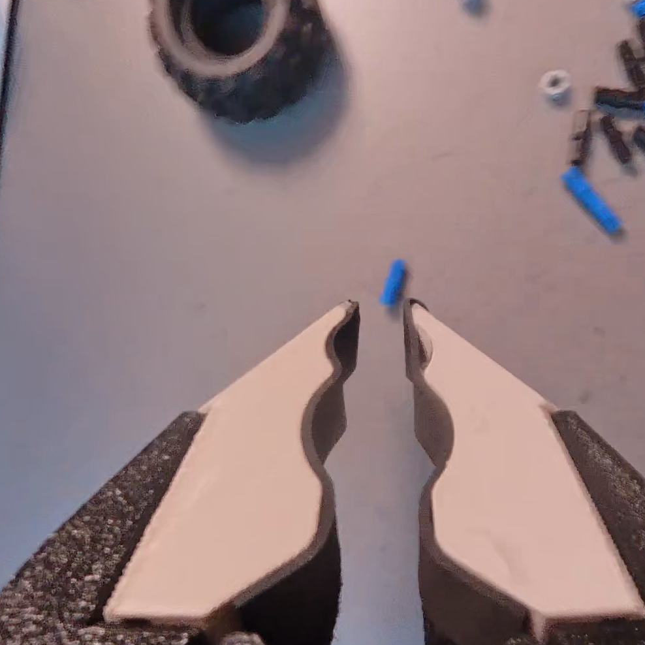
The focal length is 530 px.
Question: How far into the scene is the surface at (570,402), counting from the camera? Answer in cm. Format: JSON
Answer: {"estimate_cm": 16}

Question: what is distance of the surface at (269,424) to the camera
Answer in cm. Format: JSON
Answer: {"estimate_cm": 9}

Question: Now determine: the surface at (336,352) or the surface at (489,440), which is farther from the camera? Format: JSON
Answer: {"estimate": "surface at (336,352)"}

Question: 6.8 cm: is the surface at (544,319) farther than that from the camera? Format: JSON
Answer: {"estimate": true}

